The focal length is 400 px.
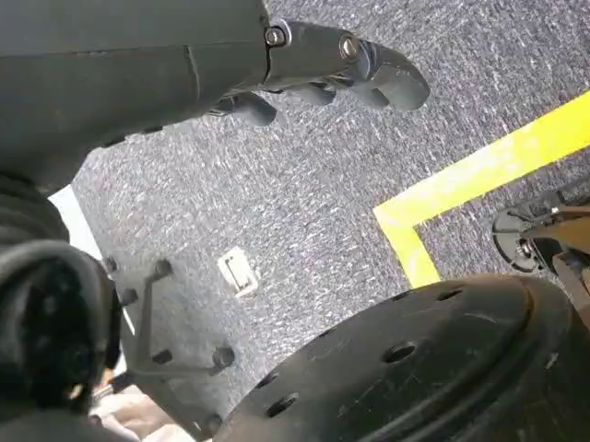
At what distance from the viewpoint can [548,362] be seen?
0.188 feet

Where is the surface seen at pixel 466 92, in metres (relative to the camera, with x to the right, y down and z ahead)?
(0.178, -0.134, 0.404)

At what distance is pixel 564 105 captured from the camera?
363 mm

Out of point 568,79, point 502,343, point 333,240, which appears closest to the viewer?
point 502,343

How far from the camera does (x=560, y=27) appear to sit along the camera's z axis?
355 millimetres

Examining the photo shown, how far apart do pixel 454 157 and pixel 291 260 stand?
248 millimetres

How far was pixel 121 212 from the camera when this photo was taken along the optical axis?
0.705 metres

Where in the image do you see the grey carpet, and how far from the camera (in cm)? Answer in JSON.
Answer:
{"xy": [300, 203], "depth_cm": 52.4}

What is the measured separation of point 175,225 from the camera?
0.644m

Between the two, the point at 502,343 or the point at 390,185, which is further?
the point at 390,185

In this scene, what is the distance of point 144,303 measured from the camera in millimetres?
696

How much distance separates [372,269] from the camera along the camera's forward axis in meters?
0.490

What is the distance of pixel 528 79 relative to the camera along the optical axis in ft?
1.227

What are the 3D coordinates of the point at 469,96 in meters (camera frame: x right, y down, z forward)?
(0.181, -0.130, 0.403)

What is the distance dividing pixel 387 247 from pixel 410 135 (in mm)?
133

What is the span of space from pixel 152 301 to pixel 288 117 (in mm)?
401

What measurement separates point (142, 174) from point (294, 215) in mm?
287

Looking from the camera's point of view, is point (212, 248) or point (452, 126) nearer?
point (452, 126)
